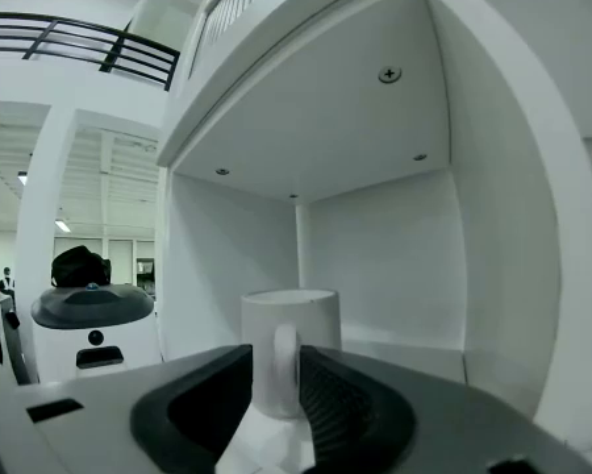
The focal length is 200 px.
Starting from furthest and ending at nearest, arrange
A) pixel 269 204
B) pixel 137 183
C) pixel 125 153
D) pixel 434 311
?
pixel 137 183 → pixel 125 153 → pixel 269 204 → pixel 434 311

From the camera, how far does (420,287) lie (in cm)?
24.1

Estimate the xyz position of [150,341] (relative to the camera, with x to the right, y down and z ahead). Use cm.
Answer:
(-56.7, 40.8, 59.8)

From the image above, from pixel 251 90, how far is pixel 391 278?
27.2 cm

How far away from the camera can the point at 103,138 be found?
1.365 metres

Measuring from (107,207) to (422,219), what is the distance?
4.546m

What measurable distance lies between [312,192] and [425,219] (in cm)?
16.7

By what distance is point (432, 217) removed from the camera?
238 millimetres

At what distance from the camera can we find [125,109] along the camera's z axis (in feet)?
3.844

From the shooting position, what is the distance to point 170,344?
0.173 meters

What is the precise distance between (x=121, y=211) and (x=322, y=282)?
4.414 meters

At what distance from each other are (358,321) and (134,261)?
5.780 meters

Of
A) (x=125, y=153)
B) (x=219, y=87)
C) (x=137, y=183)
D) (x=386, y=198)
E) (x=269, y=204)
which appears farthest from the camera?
(x=137, y=183)

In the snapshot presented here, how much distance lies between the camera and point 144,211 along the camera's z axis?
3.269 metres

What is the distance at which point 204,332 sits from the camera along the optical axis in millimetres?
203

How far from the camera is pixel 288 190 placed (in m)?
0.294

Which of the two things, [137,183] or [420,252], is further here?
[137,183]

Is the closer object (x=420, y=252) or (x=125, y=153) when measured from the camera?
(x=420, y=252)

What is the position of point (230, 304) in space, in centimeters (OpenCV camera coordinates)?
(-8.4, 8.8, 23.9)

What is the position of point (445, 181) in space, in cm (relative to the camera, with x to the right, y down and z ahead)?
(19.4, -7.4, 22.7)

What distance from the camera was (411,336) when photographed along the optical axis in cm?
23.8

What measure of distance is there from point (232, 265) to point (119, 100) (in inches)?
79.64

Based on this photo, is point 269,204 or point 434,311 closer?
point 434,311
